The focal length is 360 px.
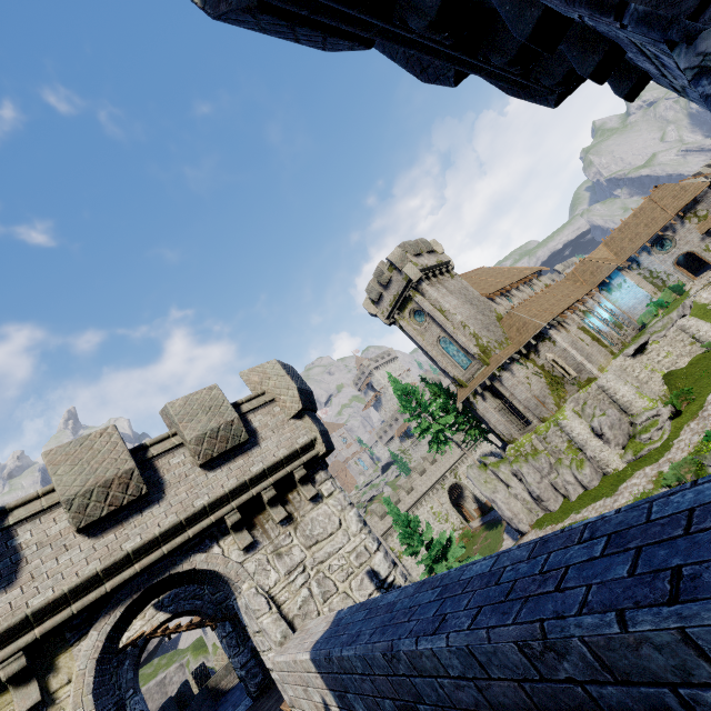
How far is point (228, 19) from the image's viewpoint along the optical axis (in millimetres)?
3000

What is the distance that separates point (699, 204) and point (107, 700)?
5057 cm

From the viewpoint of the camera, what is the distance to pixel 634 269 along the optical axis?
38562 millimetres

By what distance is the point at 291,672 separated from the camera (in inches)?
246

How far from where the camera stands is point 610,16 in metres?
1.05

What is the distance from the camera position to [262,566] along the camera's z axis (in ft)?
27.4

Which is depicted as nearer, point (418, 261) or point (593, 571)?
point (593, 571)

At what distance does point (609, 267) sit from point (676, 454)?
23.5 metres

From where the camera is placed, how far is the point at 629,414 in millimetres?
26500

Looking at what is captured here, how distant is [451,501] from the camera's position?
57219mm

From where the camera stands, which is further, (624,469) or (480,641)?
(624,469)

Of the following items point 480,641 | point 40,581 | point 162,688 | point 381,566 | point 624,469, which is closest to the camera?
point 480,641

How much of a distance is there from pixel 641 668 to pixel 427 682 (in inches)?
78.9

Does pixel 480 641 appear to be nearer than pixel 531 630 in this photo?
No

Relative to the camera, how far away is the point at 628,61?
9.09 feet

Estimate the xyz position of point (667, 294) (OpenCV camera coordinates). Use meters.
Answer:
(31.31, -6.08, 35.72)

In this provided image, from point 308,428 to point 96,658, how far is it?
6214 millimetres

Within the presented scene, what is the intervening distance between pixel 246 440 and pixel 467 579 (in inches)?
290

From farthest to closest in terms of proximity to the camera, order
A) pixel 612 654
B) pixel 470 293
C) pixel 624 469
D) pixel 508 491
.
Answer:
pixel 470 293 > pixel 508 491 > pixel 624 469 > pixel 612 654

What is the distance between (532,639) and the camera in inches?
74.8

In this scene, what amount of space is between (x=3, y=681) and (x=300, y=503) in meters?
5.83

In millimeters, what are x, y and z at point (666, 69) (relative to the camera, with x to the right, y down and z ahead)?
(1841, -1696, 2107)

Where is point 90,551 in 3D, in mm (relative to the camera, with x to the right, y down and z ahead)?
(-5264, 3895, 7062)
